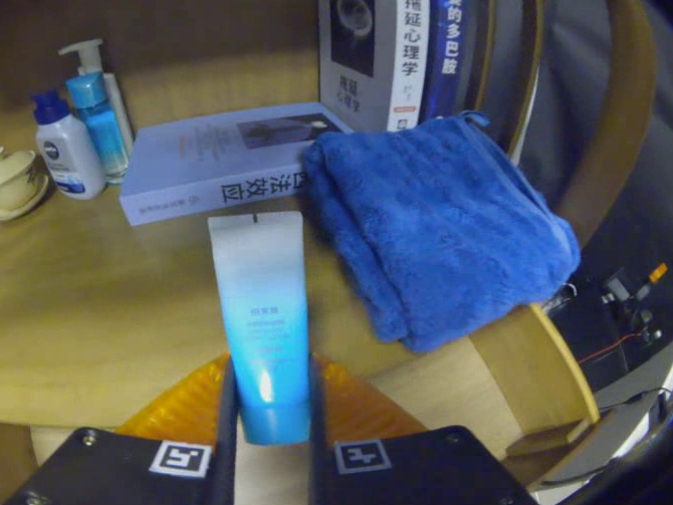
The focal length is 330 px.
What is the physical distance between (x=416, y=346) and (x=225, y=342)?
11.1 cm

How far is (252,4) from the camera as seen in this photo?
0.816 feet

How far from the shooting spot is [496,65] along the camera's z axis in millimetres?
208

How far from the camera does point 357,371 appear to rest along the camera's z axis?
0.177 metres

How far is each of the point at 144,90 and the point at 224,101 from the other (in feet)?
0.320

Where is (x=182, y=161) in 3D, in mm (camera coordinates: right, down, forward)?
(-134, -93, 256)

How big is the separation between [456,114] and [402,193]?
0.474ft

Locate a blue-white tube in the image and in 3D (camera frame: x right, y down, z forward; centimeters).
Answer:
(262, 305), at (-2.8, 2.4, 12.3)

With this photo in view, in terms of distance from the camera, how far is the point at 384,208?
18.5 centimetres

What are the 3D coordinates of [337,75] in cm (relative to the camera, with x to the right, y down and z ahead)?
(1.1, -22.1, 30.9)

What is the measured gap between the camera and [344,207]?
0.209 metres

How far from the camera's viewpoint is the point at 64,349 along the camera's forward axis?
150 mm

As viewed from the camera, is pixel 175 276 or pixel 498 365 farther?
pixel 498 365

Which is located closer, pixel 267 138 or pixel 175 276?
pixel 175 276

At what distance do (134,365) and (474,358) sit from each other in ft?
1.004

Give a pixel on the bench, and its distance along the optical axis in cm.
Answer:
(69, 315), 16.9 cm

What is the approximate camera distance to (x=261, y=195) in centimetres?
27.2

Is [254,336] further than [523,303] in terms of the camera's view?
No

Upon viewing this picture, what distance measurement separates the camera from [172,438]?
0.228ft
